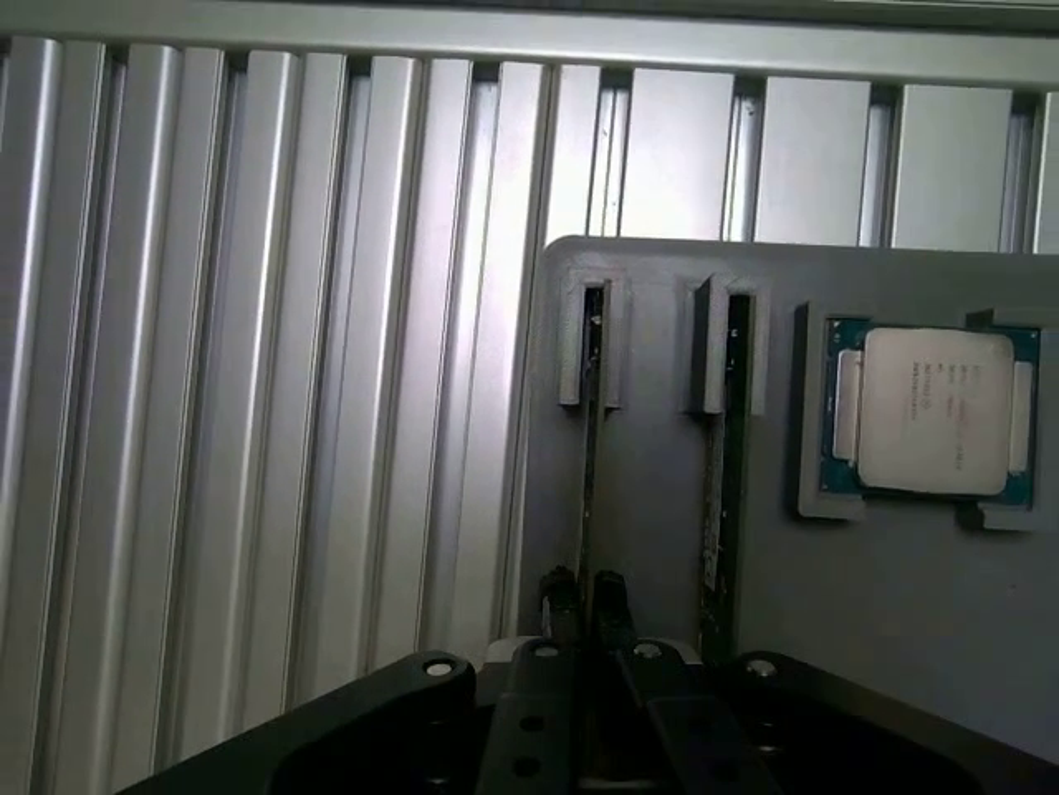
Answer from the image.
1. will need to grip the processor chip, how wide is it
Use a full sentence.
The real-world width of the processor chip is close to 39mm.
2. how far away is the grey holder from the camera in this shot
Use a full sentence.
The grey holder appears at a camera distance of 187mm.
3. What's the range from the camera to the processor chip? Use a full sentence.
The depth at the processor chip is 169mm.
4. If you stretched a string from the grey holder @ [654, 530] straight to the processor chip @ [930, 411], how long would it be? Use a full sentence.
Between the grey holder and the processor chip, the distance is 79mm.
